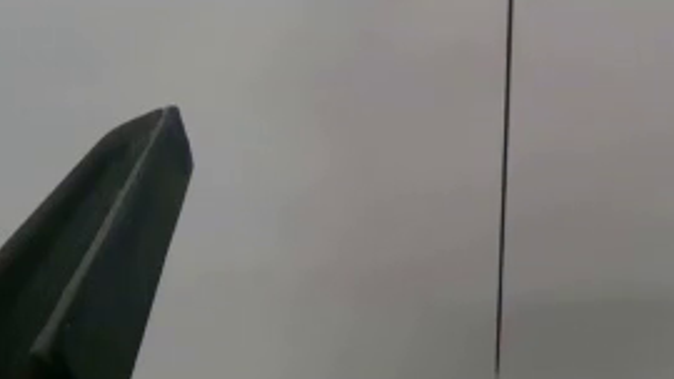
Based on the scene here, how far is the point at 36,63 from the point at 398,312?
0.350m

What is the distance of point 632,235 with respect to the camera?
62.5 cm

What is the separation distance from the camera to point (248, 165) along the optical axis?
60.3cm

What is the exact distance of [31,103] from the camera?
1.908ft

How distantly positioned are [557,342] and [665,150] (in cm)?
24.1

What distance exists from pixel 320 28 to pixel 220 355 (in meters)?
0.370

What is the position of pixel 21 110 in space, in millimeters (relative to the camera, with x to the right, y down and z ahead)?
(-214, -55, 585)

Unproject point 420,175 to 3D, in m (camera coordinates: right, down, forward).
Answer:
(0.063, -0.011, 0.596)

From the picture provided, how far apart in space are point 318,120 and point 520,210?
0.566 ft

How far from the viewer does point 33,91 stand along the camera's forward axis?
573 mm

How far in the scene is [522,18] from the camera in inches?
19.60

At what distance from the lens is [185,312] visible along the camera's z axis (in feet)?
2.397

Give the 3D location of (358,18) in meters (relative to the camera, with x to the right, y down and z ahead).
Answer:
(0.015, -0.107, 0.509)

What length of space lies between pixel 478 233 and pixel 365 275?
10.4cm

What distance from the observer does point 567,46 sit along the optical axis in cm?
50.9

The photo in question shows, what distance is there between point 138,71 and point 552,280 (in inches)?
14.42

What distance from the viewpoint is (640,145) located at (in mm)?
561

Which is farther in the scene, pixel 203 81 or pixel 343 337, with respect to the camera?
pixel 343 337

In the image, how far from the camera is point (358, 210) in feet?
2.049
